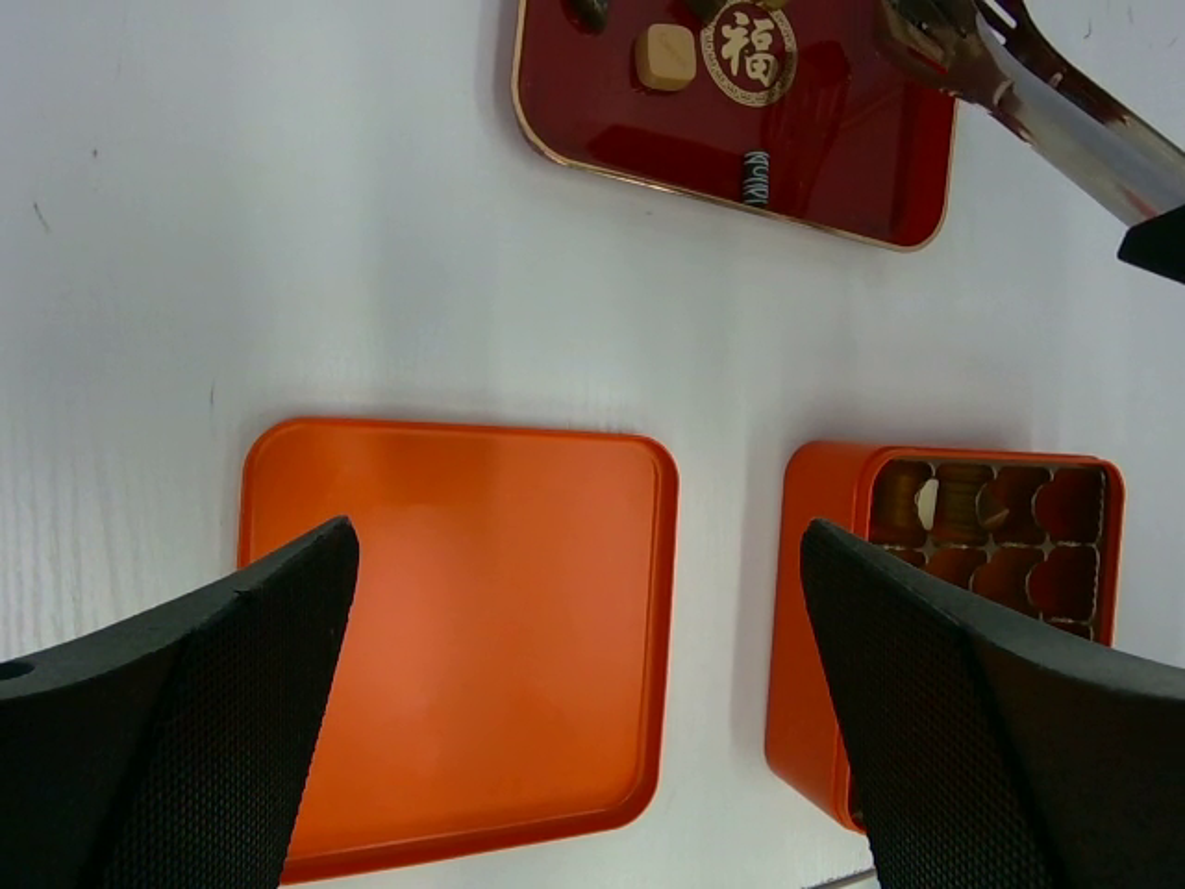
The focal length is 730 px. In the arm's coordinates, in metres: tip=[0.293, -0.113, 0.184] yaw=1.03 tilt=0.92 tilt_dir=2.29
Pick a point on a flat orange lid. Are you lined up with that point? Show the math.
Flat orange lid: at (454, 630)
Going straight down, the gripper lands at: (431, 486)
Error right in the image ~ 0.010 m
Error up in the image ~ -0.063 m
Image right, in the arm's axes = (cos(yaw), sin(yaw)) = (cos(1.03), sin(1.03)) = (0.515, 0.857)
Image up, in the arm's axes = (-sin(yaw), cos(yaw)) = (-0.857, 0.515)
Move = error right * image right + error up * image up = 0.010 * (0.515, 0.857) + (-0.063) * (-0.857, 0.515) = (0.059, -0.024) m
New position = tip + move = (0.293, -0.113) + (0.059, -0.024) = (0.352, -0.137) m
Distance to move = sqrt(0.059**2 + (-0.024)**2) = 0.064 m
Lined up (within 0.02 m)? 0.064 >= 0.02, so no
